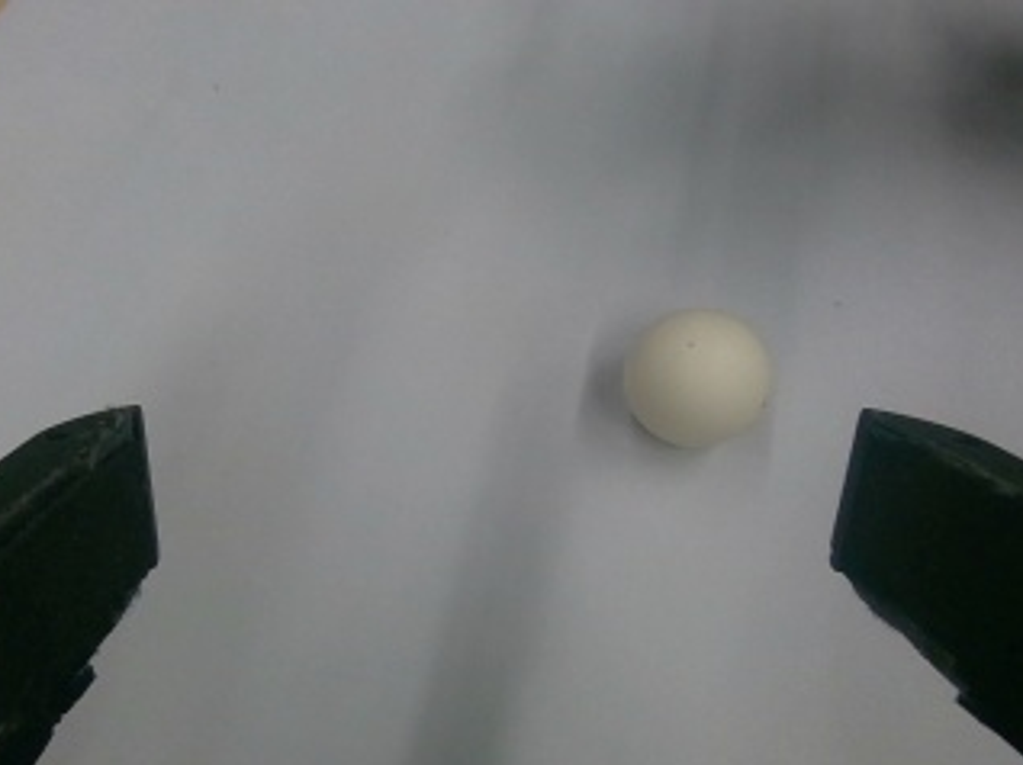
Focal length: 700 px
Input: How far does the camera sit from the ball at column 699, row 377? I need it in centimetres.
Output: The camera is 18.3 cm from the ball at column 699, row 377.
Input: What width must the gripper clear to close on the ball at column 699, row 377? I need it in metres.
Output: I'd put it at 0.038 m.
